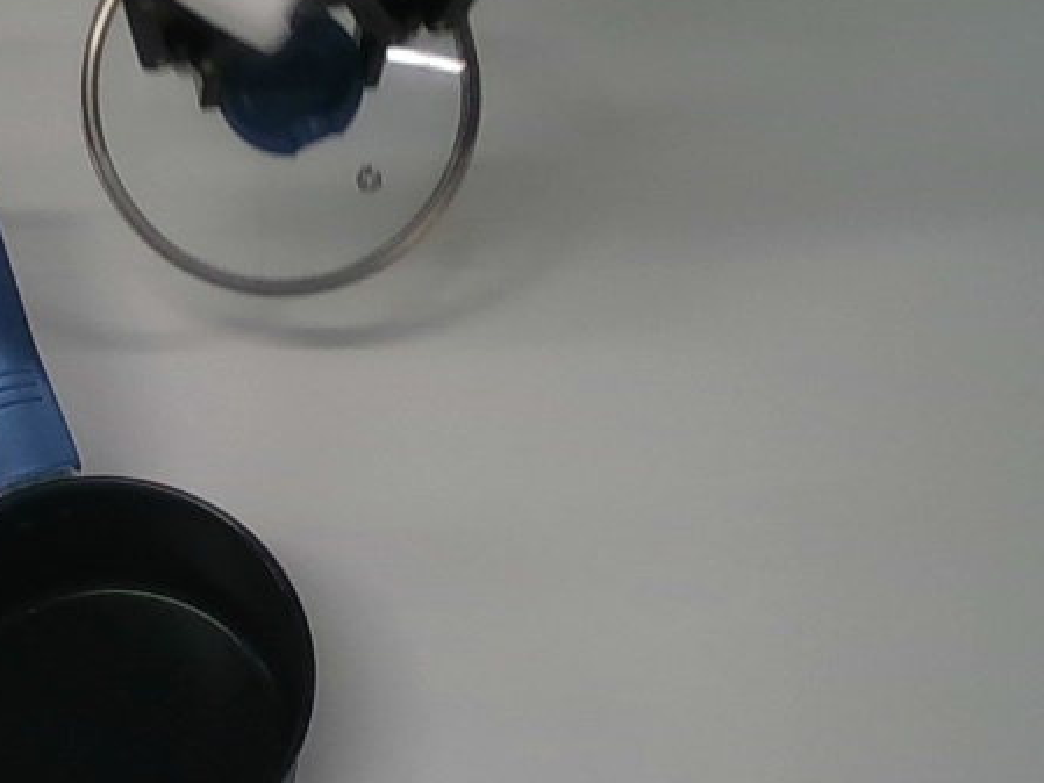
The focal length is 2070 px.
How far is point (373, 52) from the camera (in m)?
0.818
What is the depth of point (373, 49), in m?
0.814
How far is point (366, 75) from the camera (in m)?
0.835
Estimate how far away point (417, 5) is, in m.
0.798
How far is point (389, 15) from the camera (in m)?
0.775
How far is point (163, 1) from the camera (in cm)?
74.7
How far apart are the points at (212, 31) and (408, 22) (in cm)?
8.0
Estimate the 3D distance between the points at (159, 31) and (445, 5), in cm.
11.1
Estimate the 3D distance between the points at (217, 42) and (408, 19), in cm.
8.1
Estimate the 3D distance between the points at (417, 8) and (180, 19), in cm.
9.2
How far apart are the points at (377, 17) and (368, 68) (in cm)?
5.5
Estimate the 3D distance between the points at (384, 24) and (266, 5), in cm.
17.5
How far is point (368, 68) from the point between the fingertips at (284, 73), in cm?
3.6
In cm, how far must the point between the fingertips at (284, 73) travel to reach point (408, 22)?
6.3
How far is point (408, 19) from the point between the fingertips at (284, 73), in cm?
6.3
